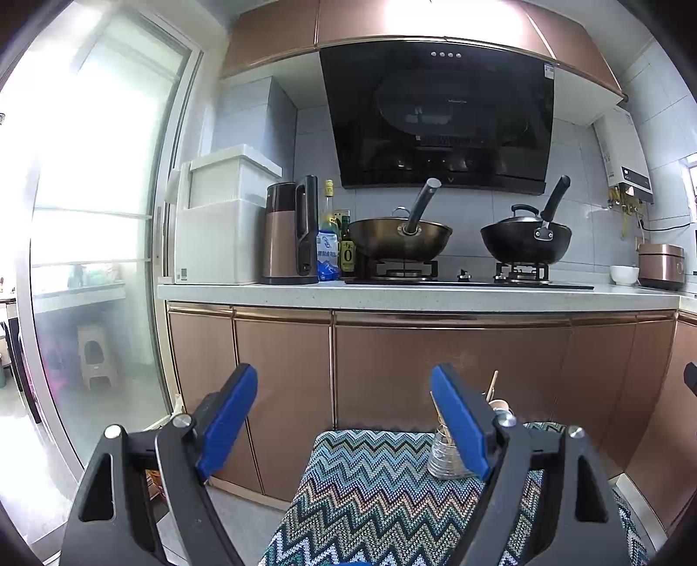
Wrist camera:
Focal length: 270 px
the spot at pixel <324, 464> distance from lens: 17 in
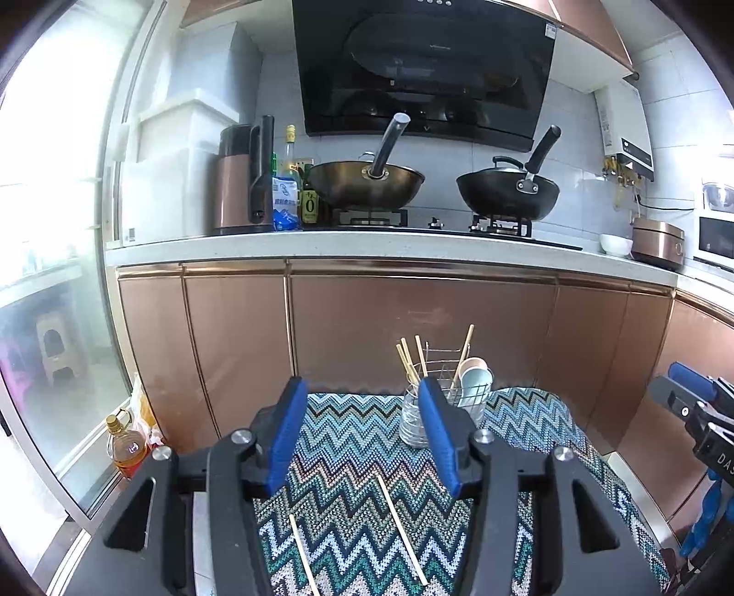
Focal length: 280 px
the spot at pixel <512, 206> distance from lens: 25 in
